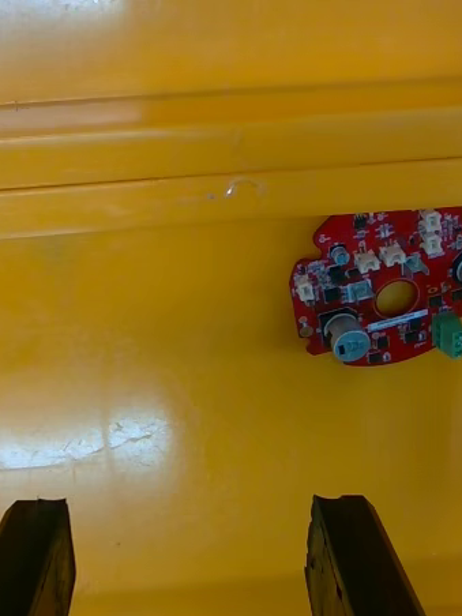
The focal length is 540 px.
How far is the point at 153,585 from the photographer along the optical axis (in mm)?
312

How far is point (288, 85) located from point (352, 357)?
11.6 centimetres

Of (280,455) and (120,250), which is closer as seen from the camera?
(120,250)

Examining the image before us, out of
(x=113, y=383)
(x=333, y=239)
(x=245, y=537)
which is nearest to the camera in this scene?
(x=333, y=239)

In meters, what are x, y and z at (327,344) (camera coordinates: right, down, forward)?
(0.043, 0.016, 0.246)

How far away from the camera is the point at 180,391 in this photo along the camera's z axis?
0.260 m

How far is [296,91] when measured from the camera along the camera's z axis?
206mm

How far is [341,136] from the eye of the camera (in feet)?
0.507

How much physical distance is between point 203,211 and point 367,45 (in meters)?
0.106

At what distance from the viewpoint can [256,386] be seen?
263mm

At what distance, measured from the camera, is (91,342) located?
0.243 metres

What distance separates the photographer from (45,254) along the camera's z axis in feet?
0.731

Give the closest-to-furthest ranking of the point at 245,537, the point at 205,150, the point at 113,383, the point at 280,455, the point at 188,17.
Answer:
the point at 205,150, the point at 188,17, the point at 113,383, the point at 280,455, the point at 245,537

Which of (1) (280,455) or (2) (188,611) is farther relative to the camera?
(2) (188,611)

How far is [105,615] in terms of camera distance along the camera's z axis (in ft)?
1.042

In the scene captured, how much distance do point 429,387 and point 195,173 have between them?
181 mm

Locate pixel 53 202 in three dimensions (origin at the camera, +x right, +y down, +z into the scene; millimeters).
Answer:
(-52, -31, 152)

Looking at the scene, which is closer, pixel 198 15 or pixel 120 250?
pixel 198 15

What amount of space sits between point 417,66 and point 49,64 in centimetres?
14.4

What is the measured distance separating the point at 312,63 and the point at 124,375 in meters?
0.159

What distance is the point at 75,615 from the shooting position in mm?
315

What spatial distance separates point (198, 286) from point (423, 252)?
0.097 metres

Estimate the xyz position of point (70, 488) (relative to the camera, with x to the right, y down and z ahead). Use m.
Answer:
(-0.083, 0.092, 0.278)
